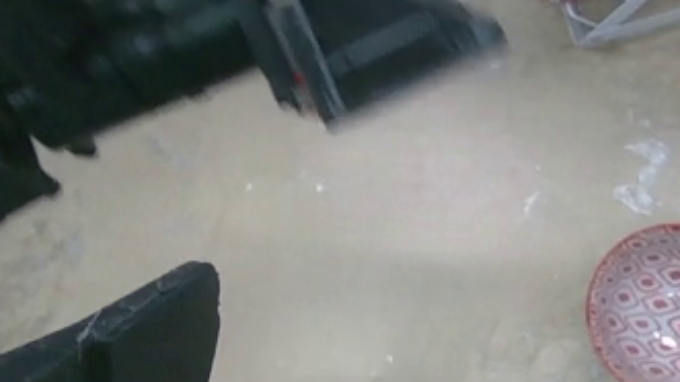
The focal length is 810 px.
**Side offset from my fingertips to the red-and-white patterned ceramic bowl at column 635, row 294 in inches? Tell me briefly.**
Estimate: 5.0 inches to the right.

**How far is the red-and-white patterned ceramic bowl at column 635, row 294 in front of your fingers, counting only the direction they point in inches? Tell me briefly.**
Roughly 8.4 inches ahead of the tips.

